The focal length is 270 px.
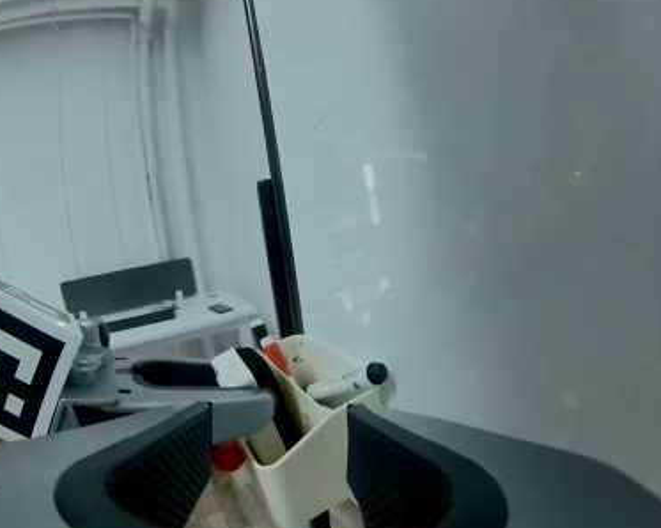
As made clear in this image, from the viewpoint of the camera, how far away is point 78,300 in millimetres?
1128

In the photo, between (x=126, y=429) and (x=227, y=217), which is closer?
(x=126, y=429)

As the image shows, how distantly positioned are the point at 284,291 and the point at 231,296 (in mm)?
1292

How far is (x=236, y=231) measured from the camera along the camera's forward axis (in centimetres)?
146.2

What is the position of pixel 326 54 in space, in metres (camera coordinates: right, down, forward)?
(0.003, -0.150, 0.166)

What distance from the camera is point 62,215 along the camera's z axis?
44.65 inches

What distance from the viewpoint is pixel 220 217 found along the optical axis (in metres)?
1.65

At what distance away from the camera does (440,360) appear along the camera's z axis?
148 millimetres

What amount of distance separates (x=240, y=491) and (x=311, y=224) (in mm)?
1322

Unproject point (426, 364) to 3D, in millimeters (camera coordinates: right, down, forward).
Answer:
(60, 60, 157)

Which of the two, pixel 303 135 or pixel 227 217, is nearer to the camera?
pixel 303 135

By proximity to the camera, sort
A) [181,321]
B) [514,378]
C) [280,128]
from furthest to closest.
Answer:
1. [181,321]
2. [280,128]
3. [514,378]

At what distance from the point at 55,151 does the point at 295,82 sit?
6.450 feet

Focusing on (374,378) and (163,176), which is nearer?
(374,378)

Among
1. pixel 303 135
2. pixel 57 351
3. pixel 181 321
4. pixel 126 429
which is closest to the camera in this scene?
pixel 126 429

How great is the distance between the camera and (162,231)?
151.3cm

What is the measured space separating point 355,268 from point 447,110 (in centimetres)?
11.6

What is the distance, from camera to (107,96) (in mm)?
1234

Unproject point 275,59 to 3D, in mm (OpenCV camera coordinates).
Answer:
(-45, -195, 215)

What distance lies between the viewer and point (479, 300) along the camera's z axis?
0.12 meters

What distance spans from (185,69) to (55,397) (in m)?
2.27

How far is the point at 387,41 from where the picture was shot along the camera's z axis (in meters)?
0.13

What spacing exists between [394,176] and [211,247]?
1761 mm
